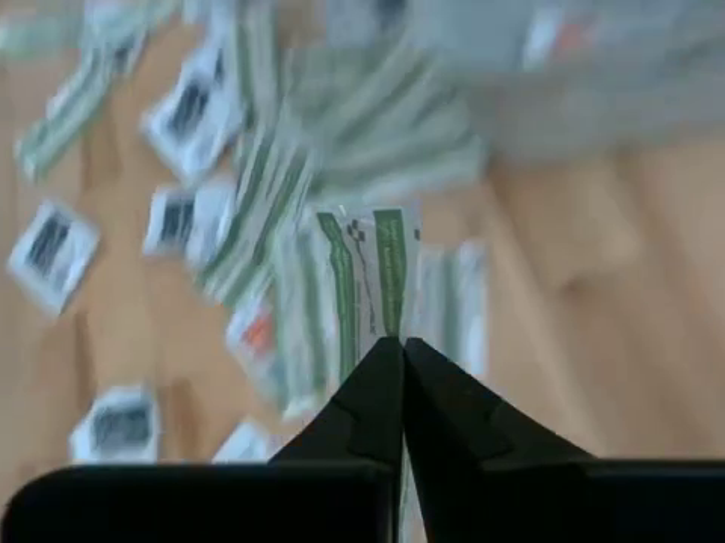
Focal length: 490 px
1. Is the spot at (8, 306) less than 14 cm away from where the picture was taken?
No
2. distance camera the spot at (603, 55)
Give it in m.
0.205
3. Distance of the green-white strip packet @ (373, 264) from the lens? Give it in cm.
22.0
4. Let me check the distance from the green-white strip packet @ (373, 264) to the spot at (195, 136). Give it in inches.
5.1
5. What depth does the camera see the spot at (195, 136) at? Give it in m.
0.268
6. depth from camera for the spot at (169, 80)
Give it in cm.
28.5
